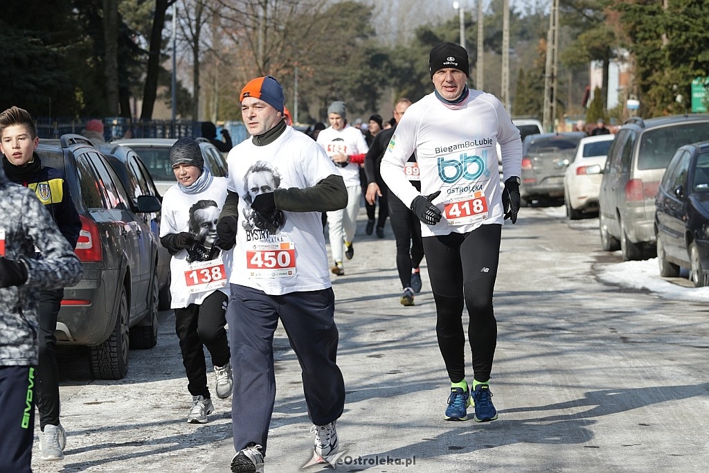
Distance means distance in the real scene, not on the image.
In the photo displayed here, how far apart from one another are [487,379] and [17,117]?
2.86m

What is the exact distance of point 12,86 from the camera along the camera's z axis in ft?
72.2

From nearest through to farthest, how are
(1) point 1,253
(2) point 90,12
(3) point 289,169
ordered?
(1) point 1,253, (3) point 289,169, (2) point 90,12

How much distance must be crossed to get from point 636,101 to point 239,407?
35.4 meters

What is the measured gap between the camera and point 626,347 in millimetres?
9109

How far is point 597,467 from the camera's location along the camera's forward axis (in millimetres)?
5621

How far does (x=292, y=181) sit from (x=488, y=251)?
1.50 metres

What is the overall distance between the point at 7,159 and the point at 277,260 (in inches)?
64.8

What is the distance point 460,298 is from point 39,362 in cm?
231

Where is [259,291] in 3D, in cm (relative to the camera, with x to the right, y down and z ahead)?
(-43, 25, 534)

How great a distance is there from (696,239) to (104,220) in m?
6.57

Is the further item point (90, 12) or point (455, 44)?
point (90, 12)

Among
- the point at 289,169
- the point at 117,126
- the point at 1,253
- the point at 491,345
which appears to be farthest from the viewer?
the point at 117,126

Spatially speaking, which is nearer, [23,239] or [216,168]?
[23,239]

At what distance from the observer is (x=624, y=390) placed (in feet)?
24.6

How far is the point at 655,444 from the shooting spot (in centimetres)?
606

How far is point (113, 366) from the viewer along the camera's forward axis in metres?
8.23

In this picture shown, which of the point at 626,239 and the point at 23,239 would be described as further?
the point at 626,239

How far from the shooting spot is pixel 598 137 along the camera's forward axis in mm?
23859

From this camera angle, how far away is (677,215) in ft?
41.6

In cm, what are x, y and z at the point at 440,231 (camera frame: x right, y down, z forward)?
(48, -3, 652)

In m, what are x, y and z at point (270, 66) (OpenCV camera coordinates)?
(-4.06, -8.18, 56.59)

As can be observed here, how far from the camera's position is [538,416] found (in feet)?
22.3
